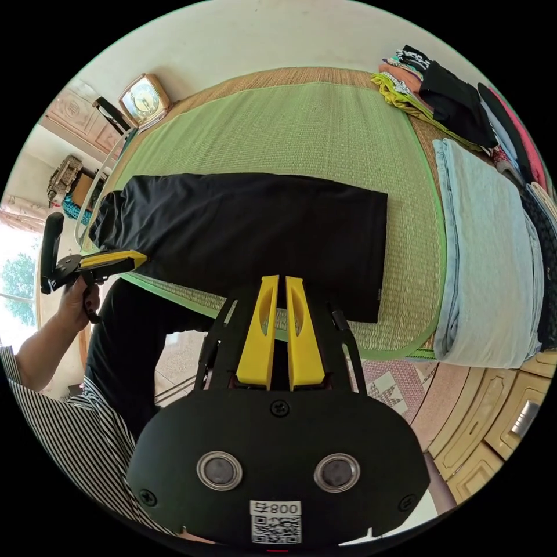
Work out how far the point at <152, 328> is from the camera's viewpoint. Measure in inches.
Close to 11.3 inches.
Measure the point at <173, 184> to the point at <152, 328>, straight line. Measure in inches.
Looks like 11.8 inches.
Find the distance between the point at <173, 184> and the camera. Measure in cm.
It's about 23.1 centimeters away.
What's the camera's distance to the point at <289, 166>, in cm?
That's 19.6 centimeters.
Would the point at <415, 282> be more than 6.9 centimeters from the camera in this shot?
Yes
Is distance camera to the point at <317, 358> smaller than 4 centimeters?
No
